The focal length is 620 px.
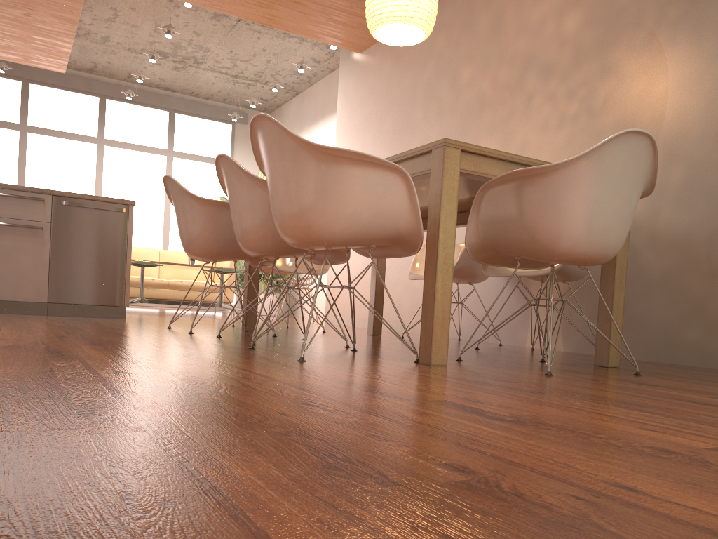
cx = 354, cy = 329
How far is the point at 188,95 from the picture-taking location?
9.82 metres

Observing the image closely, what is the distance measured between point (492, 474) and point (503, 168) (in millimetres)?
1827

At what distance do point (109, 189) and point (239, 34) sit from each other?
3.32 m

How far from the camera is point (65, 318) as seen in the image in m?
4.23

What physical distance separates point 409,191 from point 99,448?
65.9 inches

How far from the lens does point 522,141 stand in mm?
4268

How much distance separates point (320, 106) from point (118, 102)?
124 inches

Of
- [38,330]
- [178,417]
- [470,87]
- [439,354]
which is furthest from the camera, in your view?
[470,87]

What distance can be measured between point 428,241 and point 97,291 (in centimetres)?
319

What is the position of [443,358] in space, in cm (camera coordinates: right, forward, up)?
(32, 225, -11)

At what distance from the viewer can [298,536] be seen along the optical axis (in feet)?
1.67

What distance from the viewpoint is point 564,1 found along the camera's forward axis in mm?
3987

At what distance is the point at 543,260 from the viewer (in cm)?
235

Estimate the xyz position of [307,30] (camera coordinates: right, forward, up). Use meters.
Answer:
(-0.45, 5.88, 2.84)

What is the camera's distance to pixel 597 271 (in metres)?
3.69

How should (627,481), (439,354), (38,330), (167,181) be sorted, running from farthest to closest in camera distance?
1. (167,181)
2. (38,330)
3. (439,354)
4. (627,481)

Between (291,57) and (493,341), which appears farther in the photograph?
(291,57)

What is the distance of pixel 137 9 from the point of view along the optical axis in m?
6.98

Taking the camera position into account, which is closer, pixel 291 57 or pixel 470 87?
pixel 470 87

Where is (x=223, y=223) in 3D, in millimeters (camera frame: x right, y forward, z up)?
(-711, 3355, 575)

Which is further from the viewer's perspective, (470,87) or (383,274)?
(470,87)

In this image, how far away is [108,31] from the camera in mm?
7623

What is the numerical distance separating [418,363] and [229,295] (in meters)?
6.49
